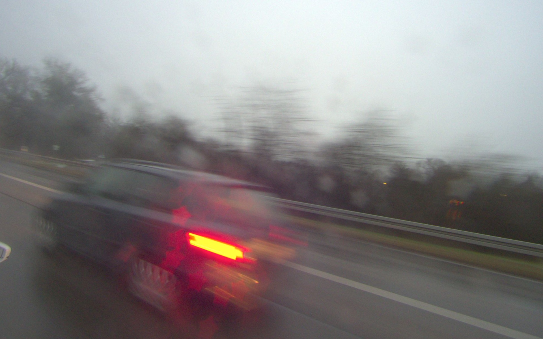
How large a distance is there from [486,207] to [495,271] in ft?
33.0

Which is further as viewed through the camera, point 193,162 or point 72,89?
point 72,89

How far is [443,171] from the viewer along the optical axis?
19.9 metres

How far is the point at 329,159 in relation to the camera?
19.5 m

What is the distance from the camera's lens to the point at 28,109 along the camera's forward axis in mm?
47492

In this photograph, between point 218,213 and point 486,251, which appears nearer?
point 218,213

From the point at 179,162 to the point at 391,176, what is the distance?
55.2 ft

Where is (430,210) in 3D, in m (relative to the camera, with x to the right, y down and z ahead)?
(8.71, 1.76, 15.43)

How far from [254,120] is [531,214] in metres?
15.4

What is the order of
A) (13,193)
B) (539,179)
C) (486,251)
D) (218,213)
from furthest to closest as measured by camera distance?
(539,179)
(486,251)
(13,193)
(218,213)

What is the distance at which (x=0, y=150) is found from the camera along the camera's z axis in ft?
78.3

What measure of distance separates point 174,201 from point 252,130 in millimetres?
19206

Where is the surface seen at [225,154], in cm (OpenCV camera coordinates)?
(-352, -160, 2072)

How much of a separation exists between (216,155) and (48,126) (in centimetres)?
4504

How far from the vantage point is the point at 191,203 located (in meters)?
3.16

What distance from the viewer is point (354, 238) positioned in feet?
28.6

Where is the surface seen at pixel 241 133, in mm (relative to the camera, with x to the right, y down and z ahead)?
(-2448, -3291, 22066)

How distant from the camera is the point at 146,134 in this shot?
94.6 ft

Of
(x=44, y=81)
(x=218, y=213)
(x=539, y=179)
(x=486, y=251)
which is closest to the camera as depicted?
(x=218, y=213)

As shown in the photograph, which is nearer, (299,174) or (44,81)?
(299,174)

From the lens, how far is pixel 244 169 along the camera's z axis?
2324cm

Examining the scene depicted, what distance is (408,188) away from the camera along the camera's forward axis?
16.2 metres

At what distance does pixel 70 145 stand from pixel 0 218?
240ft
